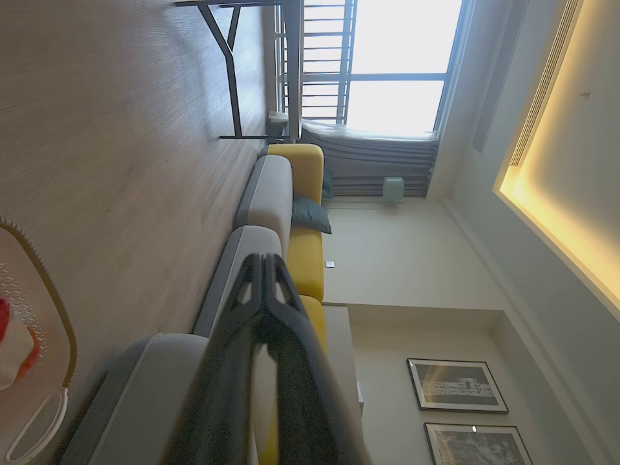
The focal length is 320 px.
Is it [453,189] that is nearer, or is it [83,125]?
[83,125]

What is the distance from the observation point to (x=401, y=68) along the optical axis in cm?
334.9

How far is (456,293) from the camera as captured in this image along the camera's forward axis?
107.67 inches

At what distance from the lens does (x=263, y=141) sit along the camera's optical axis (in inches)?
124.78

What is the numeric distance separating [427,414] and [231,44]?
2551 mm

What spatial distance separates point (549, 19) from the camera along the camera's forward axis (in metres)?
2.38

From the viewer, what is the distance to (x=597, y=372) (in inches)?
79.31

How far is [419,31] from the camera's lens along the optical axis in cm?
314.5

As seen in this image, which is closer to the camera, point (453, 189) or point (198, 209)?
point (198, 209)

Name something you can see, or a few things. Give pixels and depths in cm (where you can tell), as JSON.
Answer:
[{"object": "basket", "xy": [55, 335], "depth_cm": 42.8}, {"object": "dark-legged table", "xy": [249, 64]}]

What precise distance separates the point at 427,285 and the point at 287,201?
1406 mm

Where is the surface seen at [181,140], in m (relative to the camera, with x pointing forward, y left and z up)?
(1.185, 0.508, 0.365)

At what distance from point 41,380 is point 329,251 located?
2744 mm

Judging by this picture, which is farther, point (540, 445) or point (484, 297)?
point (484, 297)

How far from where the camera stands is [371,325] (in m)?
2.73

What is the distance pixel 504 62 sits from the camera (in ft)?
9.78

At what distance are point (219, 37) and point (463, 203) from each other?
10.249ft

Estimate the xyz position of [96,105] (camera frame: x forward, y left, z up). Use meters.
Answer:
(0.685, 0.511, 0.305)
